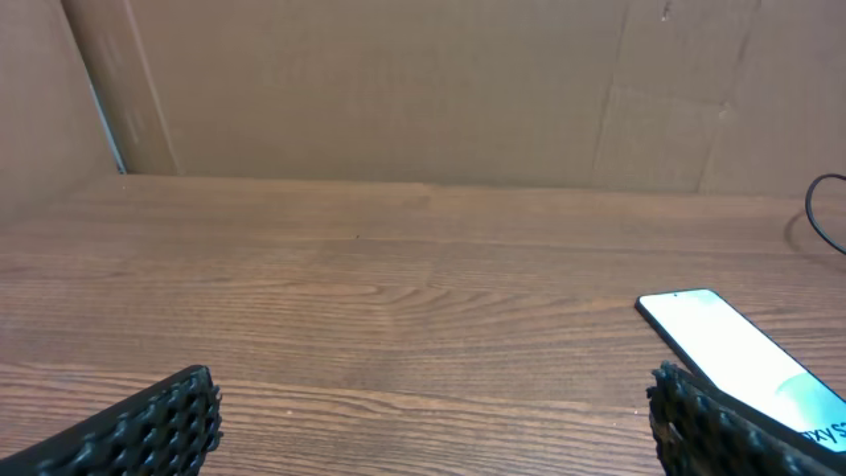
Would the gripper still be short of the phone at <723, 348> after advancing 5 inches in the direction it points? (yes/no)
yes
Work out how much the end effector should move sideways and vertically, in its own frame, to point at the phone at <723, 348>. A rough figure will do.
9 inches right / 6 inches down
